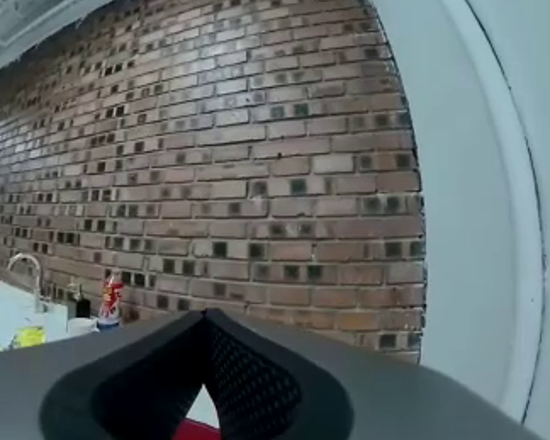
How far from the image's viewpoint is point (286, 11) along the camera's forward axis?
79.9 centimetres

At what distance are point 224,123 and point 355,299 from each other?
660mm

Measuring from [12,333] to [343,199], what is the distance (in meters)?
1.243

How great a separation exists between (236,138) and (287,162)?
182 mm

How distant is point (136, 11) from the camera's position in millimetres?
911

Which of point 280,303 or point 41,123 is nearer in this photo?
point 280,303

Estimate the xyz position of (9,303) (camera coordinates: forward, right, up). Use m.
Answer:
(0.773, -1.179, -0.443)

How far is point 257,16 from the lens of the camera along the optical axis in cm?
81.3

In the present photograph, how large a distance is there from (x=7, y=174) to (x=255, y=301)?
5.086 feet

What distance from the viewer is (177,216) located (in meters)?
0.790

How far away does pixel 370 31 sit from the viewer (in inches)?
29.62

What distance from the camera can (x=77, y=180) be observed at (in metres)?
0.865

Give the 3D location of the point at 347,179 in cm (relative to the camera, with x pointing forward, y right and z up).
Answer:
(73.4, 20.6, 11.2)

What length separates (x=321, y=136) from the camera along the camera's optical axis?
0.752m

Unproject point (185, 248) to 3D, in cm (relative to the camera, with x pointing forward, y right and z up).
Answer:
(78.0, -27.8, -9.6)

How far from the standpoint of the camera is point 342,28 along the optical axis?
30.19 inches

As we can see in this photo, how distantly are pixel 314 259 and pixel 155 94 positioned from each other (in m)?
0.827

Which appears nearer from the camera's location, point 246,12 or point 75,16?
point 246,12

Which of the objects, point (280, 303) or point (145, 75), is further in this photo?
point (145, 75)

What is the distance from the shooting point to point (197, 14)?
2.793 feet

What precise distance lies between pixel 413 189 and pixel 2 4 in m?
2.476
